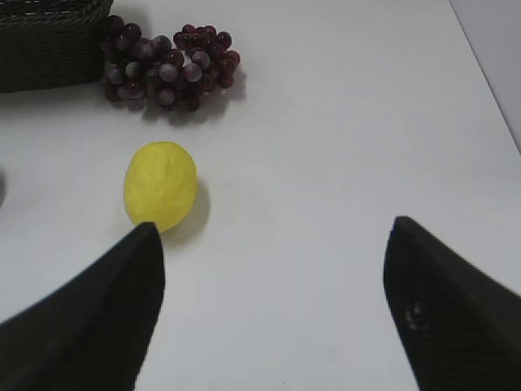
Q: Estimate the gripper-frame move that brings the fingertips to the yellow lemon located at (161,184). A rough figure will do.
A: Left 9 cm, down 8 cm and forward 20 cm.
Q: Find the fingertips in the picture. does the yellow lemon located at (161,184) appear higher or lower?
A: Higher.
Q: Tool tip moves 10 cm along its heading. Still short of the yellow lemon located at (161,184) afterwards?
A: Yes.
